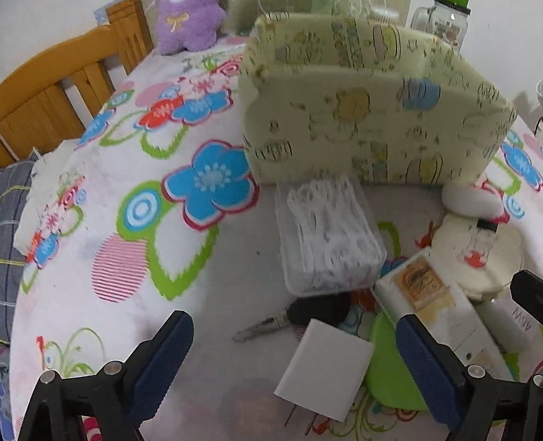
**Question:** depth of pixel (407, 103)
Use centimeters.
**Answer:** 12.6 centimeters

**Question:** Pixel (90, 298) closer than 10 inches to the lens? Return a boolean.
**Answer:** true

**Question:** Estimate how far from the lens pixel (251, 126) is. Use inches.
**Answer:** 5.9 inches

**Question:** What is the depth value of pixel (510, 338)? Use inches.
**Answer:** 4.3 inches

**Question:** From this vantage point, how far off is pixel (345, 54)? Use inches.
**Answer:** 9.1 inches

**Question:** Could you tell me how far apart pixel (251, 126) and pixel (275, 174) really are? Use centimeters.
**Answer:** 4.7 centimeters

